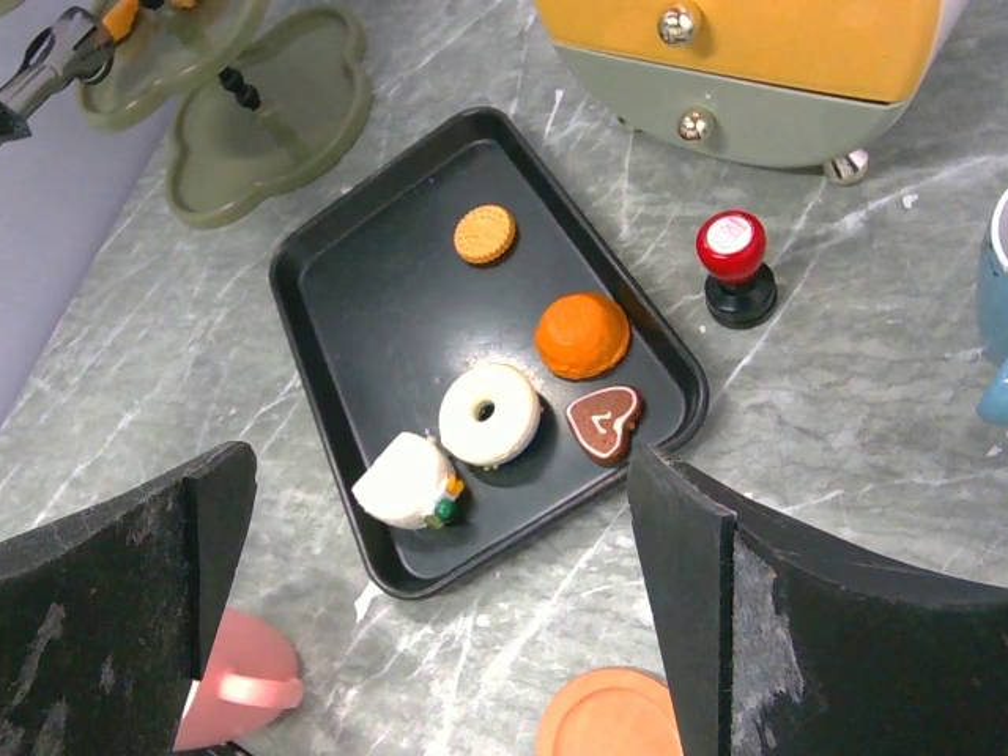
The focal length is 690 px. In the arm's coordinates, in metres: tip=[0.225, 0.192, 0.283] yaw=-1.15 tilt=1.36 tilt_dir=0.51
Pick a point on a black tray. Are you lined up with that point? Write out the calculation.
Black tray: at (400, 315)
Where the gripper would land if lowered straight down: (665, 618)
Error right in the picture: about -0.173 m
Error up in the picture: about 0.235 m
Picture right, in the arm's axes = (cos(yaw), sin(yaw)) = (cos(-1.15), sin(-1.15)) = (0.408, -0.913)
Picture up, in the arm's axes = (-sin(yaw), cos(yaw)) = (0.913, 0.408)
Move = error right * picture right + error up * picture up = -0.173 * (0.408, -0.913) + 0.235 * (0.913, 0.408) = (0.144, 0.254) m
Goal = tip + move = (0.225, 0.192) + (0.144, 0.254) = (0.369, 0.446) m
Distance to move = sqrt(0.144^2 + 0.254^2) = 0.292 m
Lined up (within 0.02 m)? 0.292 >= 0.02, so no
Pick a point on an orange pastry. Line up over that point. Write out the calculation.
Orange pastry: at (585, 323)
Where the gripper would land if lowered straight down: (665, 618)
Error right in the picture: about -0.023 m
Error up in the picture: about 0.178 m
Picture right, in the arm's axes = (cos(yaw), sin(yaw)) = (cos(-1.15), sin(-1.15)) = (0.408, -0.913)
Picture up, in the arm's axes = (-sin(yaw), cos(yaw)) = (0.913, 0.408)
Move = error right * picture right + error up * picture up = -0.023 * (0.408, -0.913) + 0.178 * (0.913, 0.408) = (0.153, 0.094) m
Goal = tip + move = (0.225, 0.192) + (0.153, 0.094) = (0.378, 0.286) m
Distance to move = sqrt(0.153^2 + 0.094^2) = 0.180 m
Lined up already (within 0.02 m)? 0.180 >= 0.02, so no
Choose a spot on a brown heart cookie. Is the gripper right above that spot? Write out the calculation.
Brown heart cookie: at (604, 413)
Where the gripper would land if lowered straight down: (665, 618)
Error right in the picture: about -0.019 m
Error up in the picture: about 0.120 m
Picture right, in the arm's axes = (cos(yaw), sin(yaw)) = (cos(-1.15), sin(-1.15)) = (0.408, -0.913)
Picture up, in the arm's axes = (-sin(yaw), cos(yaw)) = (0.913, 0.408)
Move = error right * picture right + error up * picture up = -0.019 * (0.408, -0.913) + 0.120 * (0.913, 0.408) = (0.102, 0.066) m
Goal = tip + move = (0.225, 0.192) + (0.102, 0.066) = (0.327, 0.258) m
Distance to move = sqrt(0.102^2 + 0.066^2) = 0.121 m
Lined up (within 0.02 m)? 0.121 >= 0.02, so no
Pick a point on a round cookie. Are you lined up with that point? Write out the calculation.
Round cookie: at (489, 229)
Where the gripper would land if lowered straight down: (665, 618)
Error right in the picture: about -0.091 m
Error up in the picture: about 0.284 m
Picture right, in the arm's axes = (cos(yaw), sin(yaw)) = (cos(-1.15), sin(-1.15)) = (0.408, -0.913)
Picture up, in the arm's axes = (-sin(yaw), cos(yaw)) = (0.913, 0.408)
Move = error right * picture right + error up * picture up = -0.091 * (0.408, -0.913) + 0.284 * (0.913, 0.408) = (0.222, 0.199) m
Goal = tip + move = (0.225, 0.192) + (0.222, 0.199) = (0.447, 0.391) m
Distance to move = sqrt(0.222^2 + 0.199^2) = 0.298 m
Lined up (within 0.02 m)? 0.298 >= 0.02, so no
